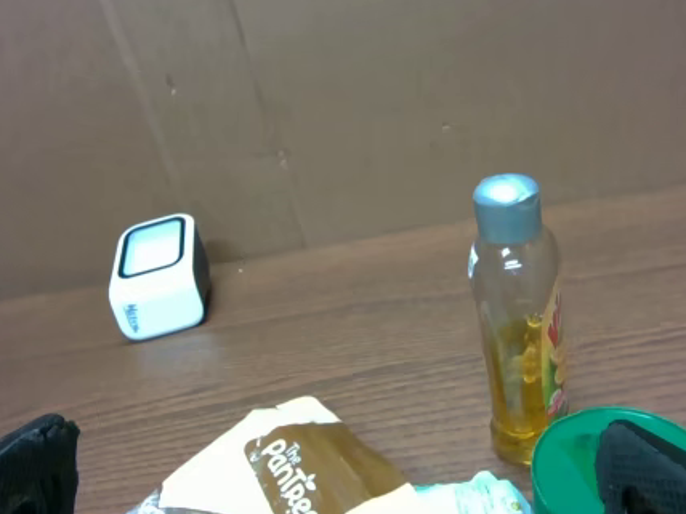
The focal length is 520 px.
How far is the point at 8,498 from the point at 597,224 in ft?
1.794

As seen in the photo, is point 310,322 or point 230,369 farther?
point 310,322

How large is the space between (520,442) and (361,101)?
39.9cm

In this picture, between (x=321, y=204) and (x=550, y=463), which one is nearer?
(x=550, y=463)

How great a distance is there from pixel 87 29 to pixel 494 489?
604 millimetres

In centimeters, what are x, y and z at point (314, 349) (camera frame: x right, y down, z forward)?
(-2.4, 8.0, 45.1)

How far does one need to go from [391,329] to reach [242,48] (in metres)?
0.343

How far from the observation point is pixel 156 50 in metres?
0.573

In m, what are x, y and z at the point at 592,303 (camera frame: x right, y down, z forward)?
(0.200, 0.037, 0.413)

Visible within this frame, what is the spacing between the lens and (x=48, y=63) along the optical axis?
59.9cm

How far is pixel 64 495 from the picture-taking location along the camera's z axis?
92 mm

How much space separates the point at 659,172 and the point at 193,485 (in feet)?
1.813

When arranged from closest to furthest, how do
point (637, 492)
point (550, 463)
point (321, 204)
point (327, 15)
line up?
point (637, 492), point (550, 463), point (327, 15), point (321, 204)

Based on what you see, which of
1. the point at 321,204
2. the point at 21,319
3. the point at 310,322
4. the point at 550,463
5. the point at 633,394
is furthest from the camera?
the point at 21,319

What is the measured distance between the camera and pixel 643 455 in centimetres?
8.1

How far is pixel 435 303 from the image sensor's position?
470 millimetres

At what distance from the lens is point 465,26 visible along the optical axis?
1.706ft

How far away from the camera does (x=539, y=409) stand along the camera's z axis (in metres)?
0.277

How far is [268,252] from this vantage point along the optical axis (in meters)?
0.669

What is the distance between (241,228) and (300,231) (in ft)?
0.252

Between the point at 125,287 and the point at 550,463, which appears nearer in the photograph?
the point at 550,463

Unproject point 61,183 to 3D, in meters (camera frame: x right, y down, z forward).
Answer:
(-0.362, -0.095, 0.669)

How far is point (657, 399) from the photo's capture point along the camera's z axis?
31.4 cm
